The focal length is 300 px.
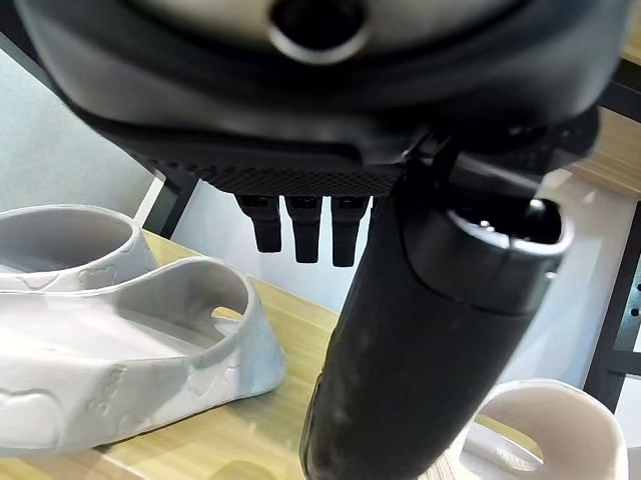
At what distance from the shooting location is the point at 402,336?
0.208 ft

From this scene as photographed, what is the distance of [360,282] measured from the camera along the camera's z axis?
0.069 meters

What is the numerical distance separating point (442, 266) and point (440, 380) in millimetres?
27

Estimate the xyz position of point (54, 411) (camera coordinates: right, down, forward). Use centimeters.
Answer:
(-9.7, 5.5, 10.4)

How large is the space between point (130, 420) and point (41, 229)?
0.508ft

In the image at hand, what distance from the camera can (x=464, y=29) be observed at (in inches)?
1.50

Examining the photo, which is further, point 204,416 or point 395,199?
point 204,416

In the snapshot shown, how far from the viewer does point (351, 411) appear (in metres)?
0.078

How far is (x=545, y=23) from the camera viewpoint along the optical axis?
0.037 meters

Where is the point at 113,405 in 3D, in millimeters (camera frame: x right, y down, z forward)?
(-86, 60, 117)

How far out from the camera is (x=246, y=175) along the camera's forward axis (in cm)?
7.4

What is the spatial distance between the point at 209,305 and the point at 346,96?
194 mm

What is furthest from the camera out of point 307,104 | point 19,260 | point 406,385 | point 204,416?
point 19,260

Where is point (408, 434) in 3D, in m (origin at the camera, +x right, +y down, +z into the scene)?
(0.018, 0.044, 0.074)

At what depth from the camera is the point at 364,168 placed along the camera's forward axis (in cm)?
6.1

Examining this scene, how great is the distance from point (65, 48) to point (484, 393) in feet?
0.316

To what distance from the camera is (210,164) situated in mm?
61

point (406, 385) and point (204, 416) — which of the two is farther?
point (204, 416)

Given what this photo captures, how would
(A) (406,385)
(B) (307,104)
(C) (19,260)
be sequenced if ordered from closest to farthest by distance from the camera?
(B) (307,104) < (A) (406,385) < (C) (19,260)

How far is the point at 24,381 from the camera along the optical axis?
4.03 inches

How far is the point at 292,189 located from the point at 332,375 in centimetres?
5.1

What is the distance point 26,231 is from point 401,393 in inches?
9.66

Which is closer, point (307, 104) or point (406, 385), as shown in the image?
point (307, 104)
